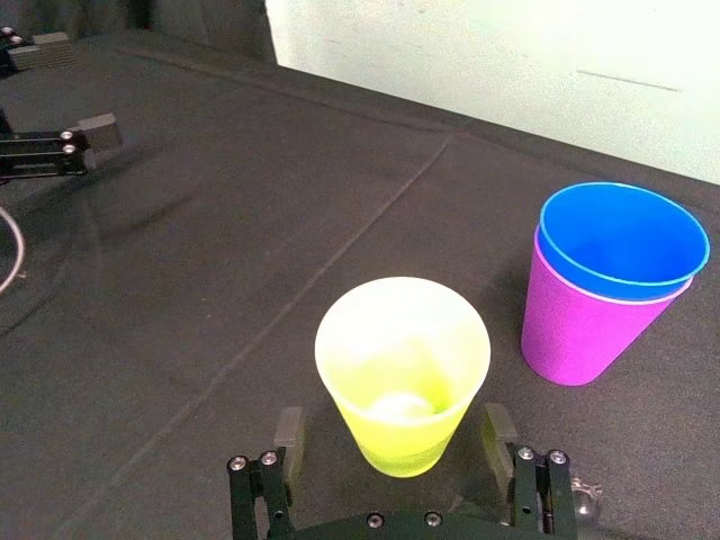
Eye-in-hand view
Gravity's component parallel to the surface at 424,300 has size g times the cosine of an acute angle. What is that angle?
12°
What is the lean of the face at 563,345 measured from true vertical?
7°
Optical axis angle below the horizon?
47°
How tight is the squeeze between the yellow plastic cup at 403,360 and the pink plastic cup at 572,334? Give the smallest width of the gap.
0.041 m
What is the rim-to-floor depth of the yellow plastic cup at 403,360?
0.078 m
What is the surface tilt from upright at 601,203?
5°
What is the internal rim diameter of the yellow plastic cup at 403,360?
0.057 m
